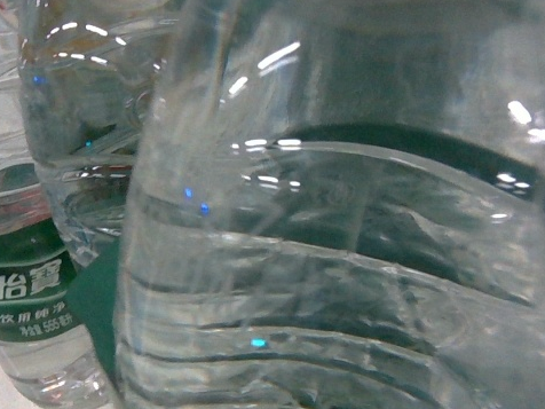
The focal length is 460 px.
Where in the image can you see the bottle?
(352, 297)

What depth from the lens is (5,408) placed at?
0.720ft

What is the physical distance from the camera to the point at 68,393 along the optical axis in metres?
0.206

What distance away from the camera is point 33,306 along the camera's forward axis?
0.554 feet

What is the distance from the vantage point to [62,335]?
7.18 inches

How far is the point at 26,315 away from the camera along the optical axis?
0.170 m

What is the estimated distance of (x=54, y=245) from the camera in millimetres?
161

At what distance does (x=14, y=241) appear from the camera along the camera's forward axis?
0.500ft
